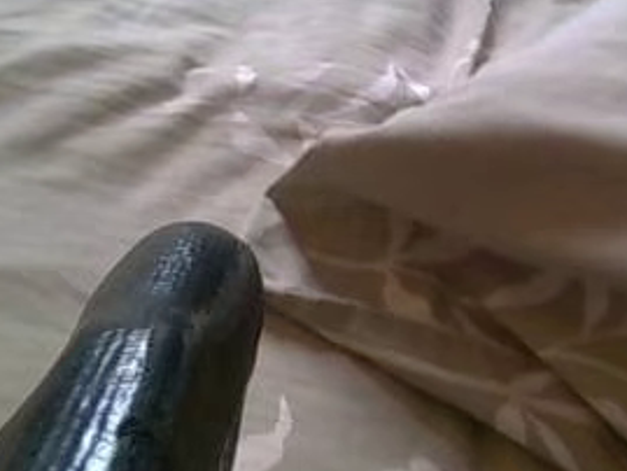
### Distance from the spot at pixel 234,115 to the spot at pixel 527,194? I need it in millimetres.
176mm

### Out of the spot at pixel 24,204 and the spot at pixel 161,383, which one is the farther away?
the spot at pixel 24,204

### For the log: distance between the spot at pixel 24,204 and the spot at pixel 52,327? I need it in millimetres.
68mm

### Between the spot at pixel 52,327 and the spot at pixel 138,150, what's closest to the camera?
the spot at pixel 52,327

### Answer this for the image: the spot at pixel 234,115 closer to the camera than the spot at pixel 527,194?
no

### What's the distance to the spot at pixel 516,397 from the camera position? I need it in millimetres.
352mm

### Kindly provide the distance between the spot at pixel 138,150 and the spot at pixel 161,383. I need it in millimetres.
381mm

